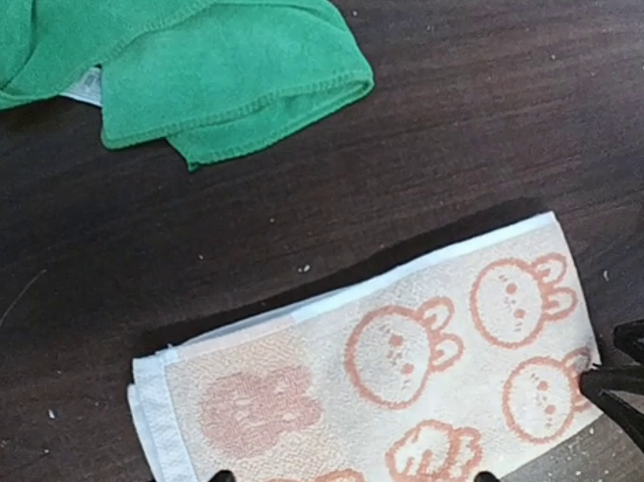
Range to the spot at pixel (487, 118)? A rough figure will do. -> 0.27 m.
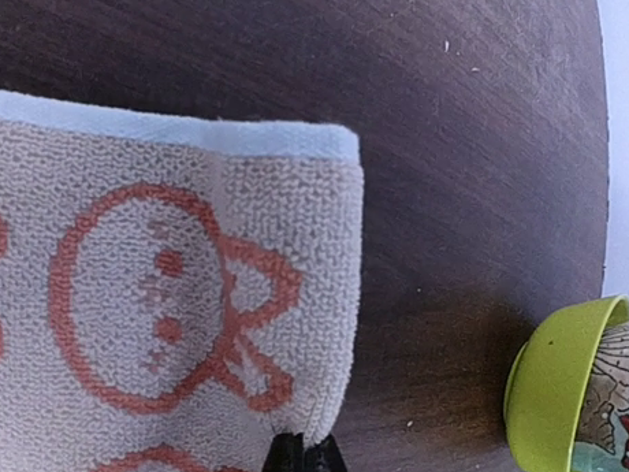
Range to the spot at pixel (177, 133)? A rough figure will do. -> 0.10 m.
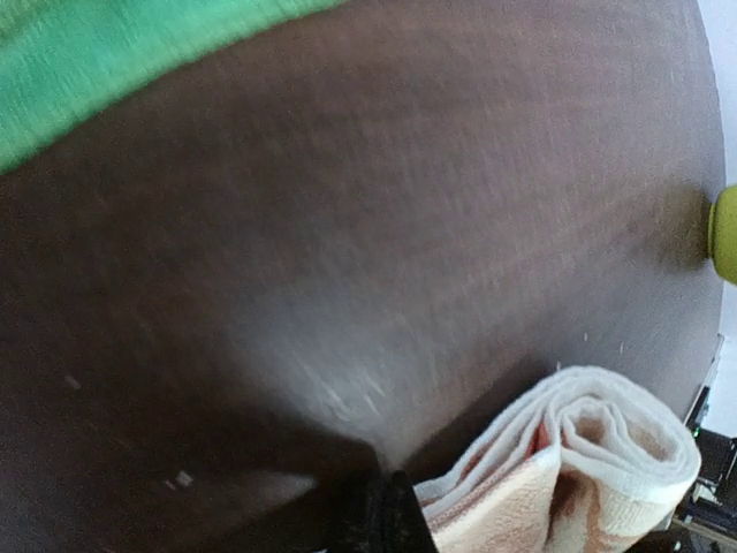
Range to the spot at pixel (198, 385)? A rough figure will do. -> 0.07 m.
